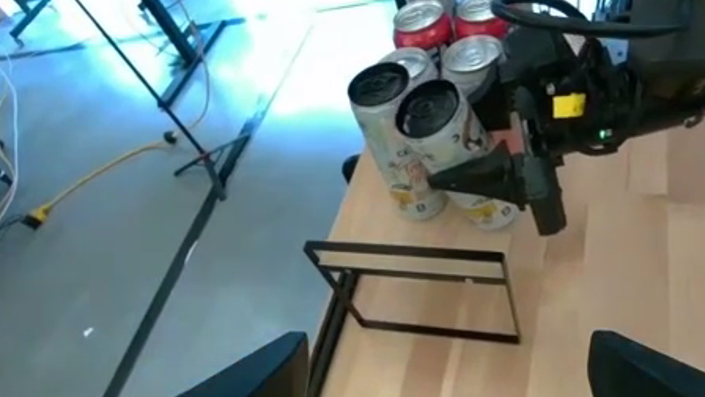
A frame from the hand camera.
### Project the fingertip-to-tall canned beverage at [380, 85] vector onto the approach axis: how long is it? Round it. Spell it out.
thirty-six centimetres

### In the wrist camera image, what side-to-side and up-down translation aligns the tool tip with the tall canned beverage at [380, 85]? Round it. Spell it out.
left three centimetres and up five centimetres

